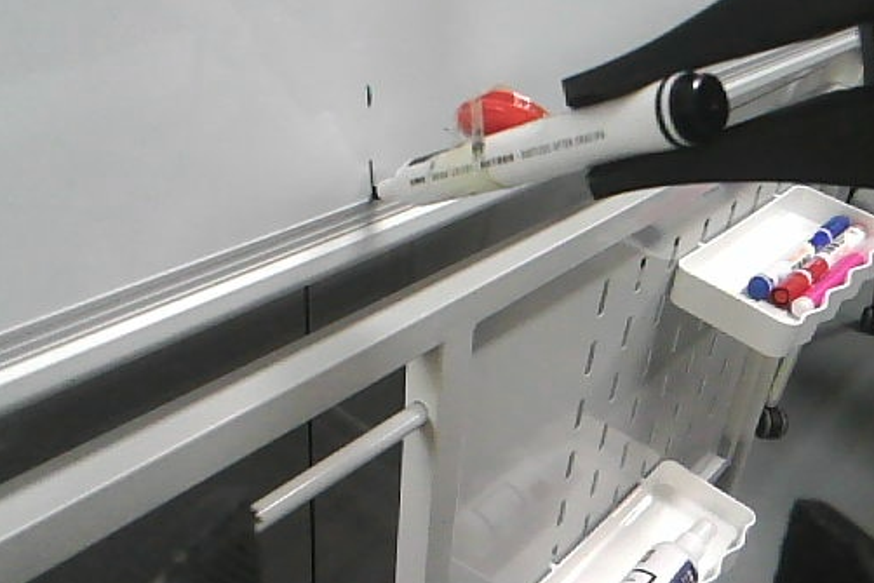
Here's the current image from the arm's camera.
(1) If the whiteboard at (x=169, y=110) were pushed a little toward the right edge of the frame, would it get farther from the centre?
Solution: no
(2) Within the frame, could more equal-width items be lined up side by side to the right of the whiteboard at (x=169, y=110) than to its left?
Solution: yes
